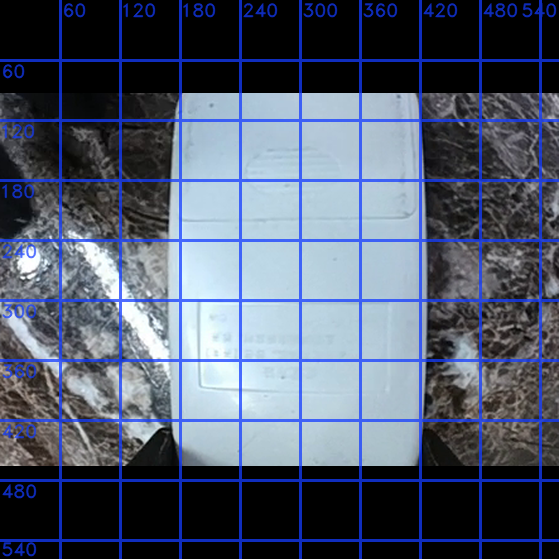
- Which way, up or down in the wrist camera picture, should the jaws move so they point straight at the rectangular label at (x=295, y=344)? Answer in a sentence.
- Go up to aim at the rectangular label at (x=295, y=344).
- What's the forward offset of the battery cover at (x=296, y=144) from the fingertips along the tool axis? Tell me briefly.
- 2.3 centimeters ahead.
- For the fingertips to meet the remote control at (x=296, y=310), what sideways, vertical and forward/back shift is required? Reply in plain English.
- 0.0 centimeters to the right, 3.9 centimeters up and 0.6 centimeters forward to reach the remote control at (x=296, y=310).
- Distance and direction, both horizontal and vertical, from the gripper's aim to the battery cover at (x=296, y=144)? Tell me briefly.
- Roughly 0.0 centimeters to the right and 6.6 centimeters up.
